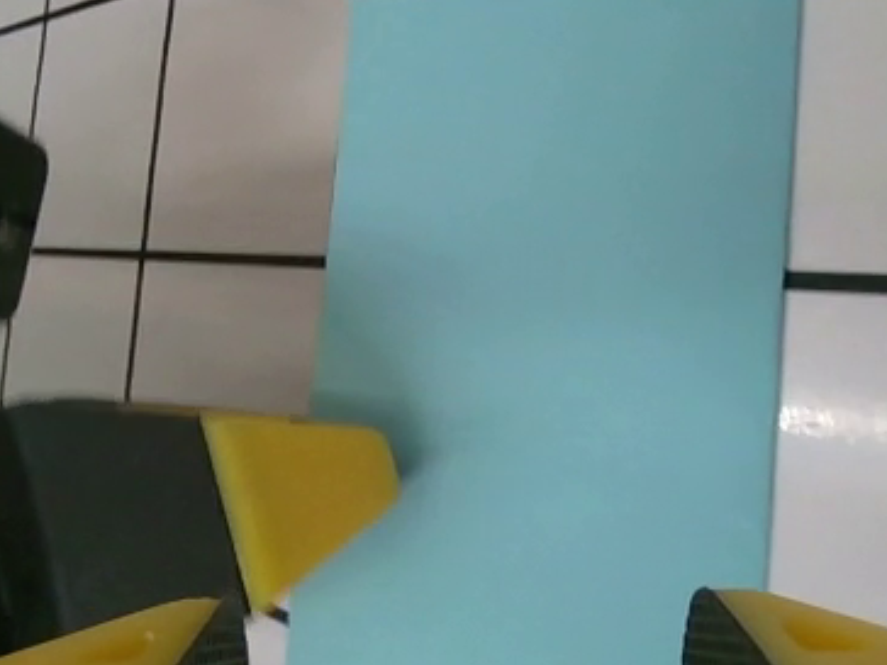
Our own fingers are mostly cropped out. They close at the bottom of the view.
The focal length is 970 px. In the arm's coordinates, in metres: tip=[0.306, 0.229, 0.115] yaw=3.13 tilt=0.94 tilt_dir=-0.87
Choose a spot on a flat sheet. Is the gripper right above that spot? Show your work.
Flat sheet: at (556, 378)
Going straight down, the gripper lands at: (858, 564)
Offset right in the picture ≈ -0.048 m
Offset up in the picture ≈ 0.035 m
Picture right, in the arm's axes = (cos(yaw), sin(yaw)) = (cos(3.13), sin(3.13)) = (-1.000, 0.012)
Picture up, in the arm's axes = (-sin(yaw), cos(yaw)) = (-0.012, -1.000)
Move = offset right * picture right + offset up * picture up = -0.048 * (-1.000, 0.012) + 0.035 * (-0.012, -1.000) = (0.048, -0.036) m
Goal = tip + move = (0.306, 0.229) + (0.048, -0.036) = (0.354, 0.193) m
Distance to move = sqrt(0.048^2 + (-0.036)^2) = 0.060 m
Lined up (within 0.02 m)? 0.060 >= 0.02, so no
